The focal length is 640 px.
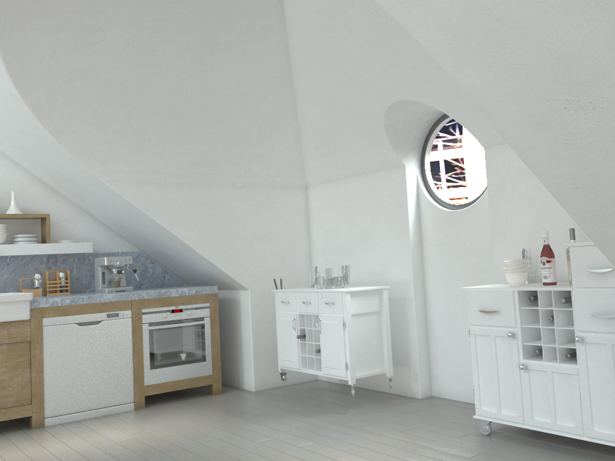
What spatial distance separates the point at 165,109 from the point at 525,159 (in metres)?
3.18

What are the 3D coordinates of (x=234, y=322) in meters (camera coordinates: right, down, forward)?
(-0.68, 0.86, 6.11)

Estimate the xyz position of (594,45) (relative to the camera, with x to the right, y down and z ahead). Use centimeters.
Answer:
(88, -57, 195)

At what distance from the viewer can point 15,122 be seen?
493cm

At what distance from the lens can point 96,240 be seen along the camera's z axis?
6211 mm

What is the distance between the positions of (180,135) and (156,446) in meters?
2.40

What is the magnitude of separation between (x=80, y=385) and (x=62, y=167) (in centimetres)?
178

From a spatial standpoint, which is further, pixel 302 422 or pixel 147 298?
pixel 147 298

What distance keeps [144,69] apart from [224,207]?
1623mm

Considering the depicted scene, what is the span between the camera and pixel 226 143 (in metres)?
5.48

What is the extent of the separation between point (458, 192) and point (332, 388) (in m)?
37.0

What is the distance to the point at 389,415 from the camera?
15.3ft

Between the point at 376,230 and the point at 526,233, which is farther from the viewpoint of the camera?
the point at 376,230

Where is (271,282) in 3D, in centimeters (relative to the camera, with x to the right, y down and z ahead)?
(-34, 48, 603)

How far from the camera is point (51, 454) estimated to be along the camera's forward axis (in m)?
4.16

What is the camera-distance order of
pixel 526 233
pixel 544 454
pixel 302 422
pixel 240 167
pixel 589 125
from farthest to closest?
pixel 240 167
pixel 302 422
pixel 526 233
pixel 544 454
pixel 589 125

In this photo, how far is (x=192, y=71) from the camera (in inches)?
185

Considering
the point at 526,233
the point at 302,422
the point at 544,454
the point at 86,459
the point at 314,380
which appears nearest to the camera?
the point at 544,454

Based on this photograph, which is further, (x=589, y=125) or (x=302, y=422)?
(x=302, y=422)

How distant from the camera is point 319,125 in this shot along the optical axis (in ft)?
17.8

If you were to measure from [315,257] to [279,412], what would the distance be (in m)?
1.75

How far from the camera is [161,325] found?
218 inches

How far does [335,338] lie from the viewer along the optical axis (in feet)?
16.2
